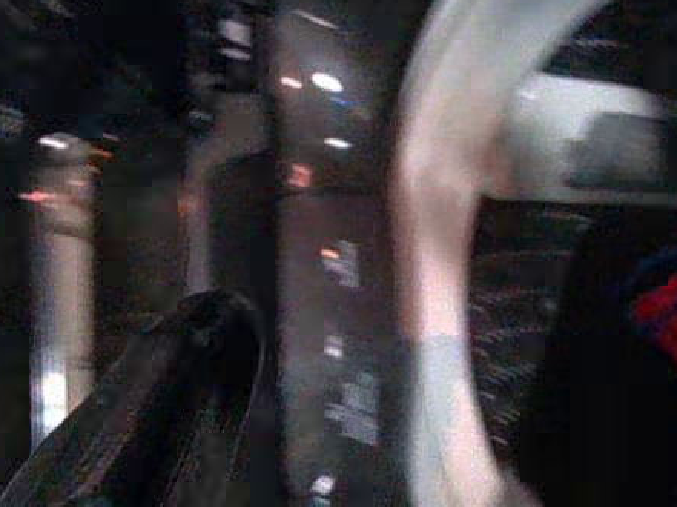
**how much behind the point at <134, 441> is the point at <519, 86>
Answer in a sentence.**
Along the depth axis, the point at <519, 86> lies beyond the point at <134, 441> by 374 mm.

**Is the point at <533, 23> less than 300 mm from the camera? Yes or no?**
No.

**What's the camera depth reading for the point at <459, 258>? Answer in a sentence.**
The point at <459, 258> lies at roughly 464 mm from the camera.

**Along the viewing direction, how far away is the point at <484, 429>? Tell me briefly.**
The depth of the point at <484, 429> is 475 mm.

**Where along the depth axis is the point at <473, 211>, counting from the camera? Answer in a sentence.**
Seen from the camera, the point at <473, 211> lies at a depth of 468 mm.

